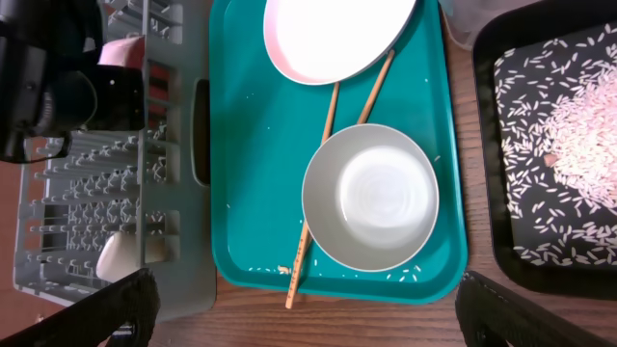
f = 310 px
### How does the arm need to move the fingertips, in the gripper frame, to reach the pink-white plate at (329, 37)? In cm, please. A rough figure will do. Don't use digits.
two centimetres to the right, six centimetres up, thirty centimetres forward

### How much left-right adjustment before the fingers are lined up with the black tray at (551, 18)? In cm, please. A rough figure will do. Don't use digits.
seventeen centimetres to the right

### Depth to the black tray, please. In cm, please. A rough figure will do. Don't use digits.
twenty-one centimetres

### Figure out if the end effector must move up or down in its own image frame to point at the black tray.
up

